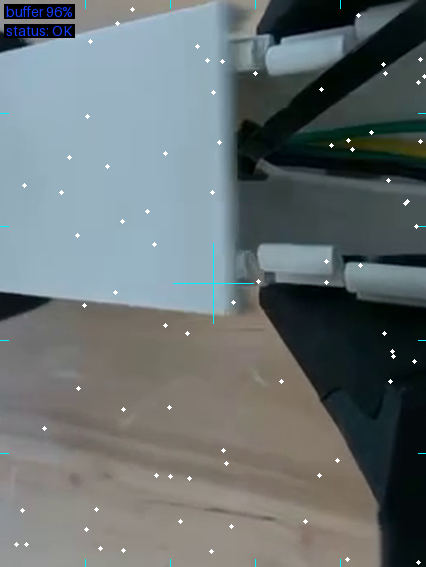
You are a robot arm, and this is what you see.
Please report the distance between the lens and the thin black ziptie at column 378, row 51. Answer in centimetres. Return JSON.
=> {"value_cm": 7.5}
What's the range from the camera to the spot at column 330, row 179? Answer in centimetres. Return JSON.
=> {"value_cm": 12.6}
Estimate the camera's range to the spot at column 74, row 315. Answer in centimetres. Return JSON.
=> {"value_cm": 17.5}
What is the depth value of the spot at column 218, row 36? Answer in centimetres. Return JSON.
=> {"value_cm": 8.1}
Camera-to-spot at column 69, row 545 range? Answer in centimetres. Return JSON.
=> {"value_cm": 18.6}
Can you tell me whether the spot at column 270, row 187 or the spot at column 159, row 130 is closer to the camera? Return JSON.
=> {"value": "spot at column 159, row 130"}
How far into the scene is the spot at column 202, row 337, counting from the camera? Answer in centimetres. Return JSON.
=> {"value_cm": 15.2}
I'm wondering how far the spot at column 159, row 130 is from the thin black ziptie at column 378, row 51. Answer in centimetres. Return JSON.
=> {"value_cm": 3.6}
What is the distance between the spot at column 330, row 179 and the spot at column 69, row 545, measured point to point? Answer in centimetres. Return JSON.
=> {"value_cm": 14.5}
